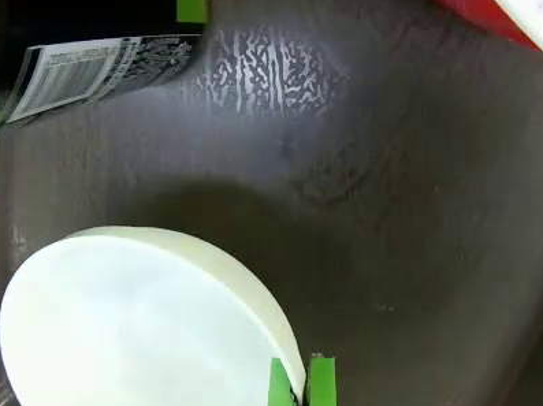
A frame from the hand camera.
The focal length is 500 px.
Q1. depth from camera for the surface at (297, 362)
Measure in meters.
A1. Somewhere near 0.132 m.

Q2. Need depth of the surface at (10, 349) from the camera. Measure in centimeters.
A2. About 15.0 cm.

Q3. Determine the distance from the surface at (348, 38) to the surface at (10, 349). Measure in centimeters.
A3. I get 15.7 cm.

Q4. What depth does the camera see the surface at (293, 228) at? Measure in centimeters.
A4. Estimated at 18.6 cm.

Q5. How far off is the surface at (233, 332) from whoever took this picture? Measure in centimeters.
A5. I'd say 14.9 cm.

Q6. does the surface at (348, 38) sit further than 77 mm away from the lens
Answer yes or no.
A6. yes

